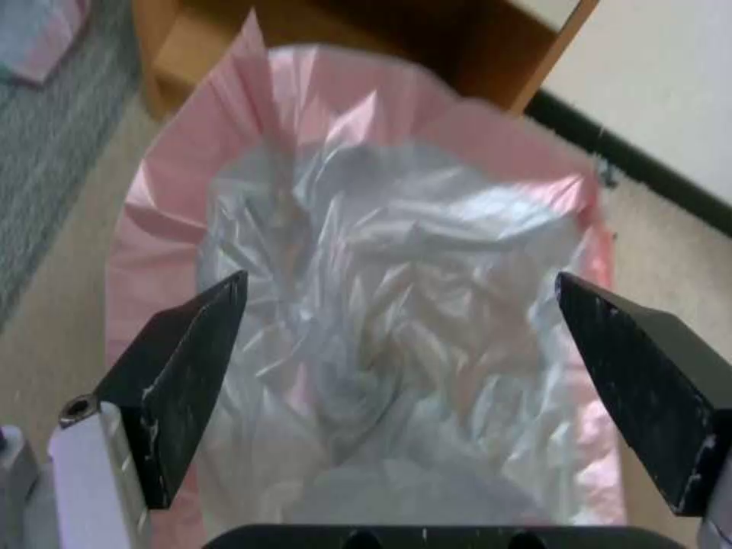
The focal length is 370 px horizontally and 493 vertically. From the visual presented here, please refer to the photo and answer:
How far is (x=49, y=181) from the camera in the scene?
0.417 metres

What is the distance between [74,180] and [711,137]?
42.50 inches

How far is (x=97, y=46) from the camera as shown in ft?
1.602

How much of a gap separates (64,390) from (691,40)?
3.171ft

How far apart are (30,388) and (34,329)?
1.79 inches

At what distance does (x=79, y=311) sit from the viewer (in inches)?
15.14

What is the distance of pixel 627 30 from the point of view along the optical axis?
25.13 inches

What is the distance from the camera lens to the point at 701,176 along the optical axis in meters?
0.805

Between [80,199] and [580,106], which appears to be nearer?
[80,199]

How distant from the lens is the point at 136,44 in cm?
50.9

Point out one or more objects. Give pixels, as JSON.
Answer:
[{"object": "bag", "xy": [397, 320]}]

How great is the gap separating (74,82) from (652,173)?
1057 mm

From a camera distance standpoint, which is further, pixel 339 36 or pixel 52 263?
pixel 339 36

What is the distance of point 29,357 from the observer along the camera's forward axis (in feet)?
1.174

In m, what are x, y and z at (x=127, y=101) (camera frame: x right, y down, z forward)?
(-0.314, -0.168, 0.479)

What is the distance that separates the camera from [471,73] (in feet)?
1.698

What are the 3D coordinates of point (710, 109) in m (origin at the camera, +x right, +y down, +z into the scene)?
(0.645, -0.234, 0.705)

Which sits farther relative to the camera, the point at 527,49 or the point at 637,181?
the point at 637,181
